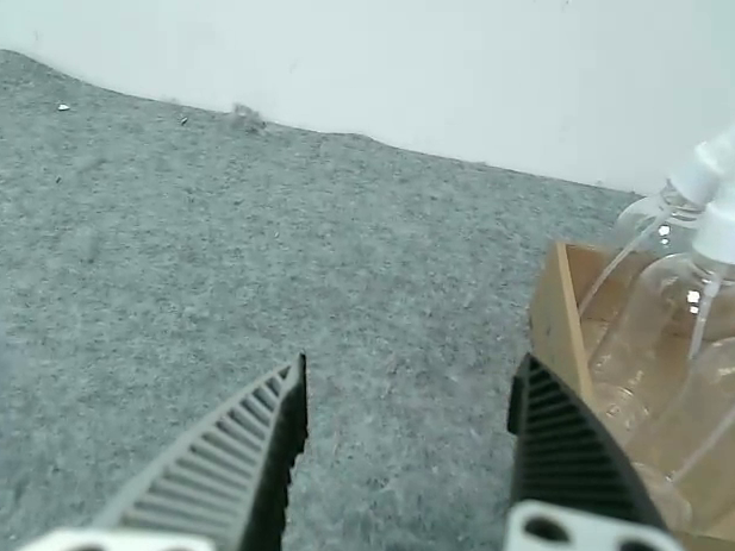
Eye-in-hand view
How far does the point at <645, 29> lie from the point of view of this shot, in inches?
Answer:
Maybe 15.6 inches.
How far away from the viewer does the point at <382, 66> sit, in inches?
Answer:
The camera is 17.6 inches from the point at <382, 66>.
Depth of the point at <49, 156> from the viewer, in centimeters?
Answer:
37.5 centimeters.
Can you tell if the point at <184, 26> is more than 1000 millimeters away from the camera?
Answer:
no
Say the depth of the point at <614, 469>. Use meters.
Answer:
The depth is 0.098 meters.
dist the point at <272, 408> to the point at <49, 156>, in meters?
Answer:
approx 0.355 meters
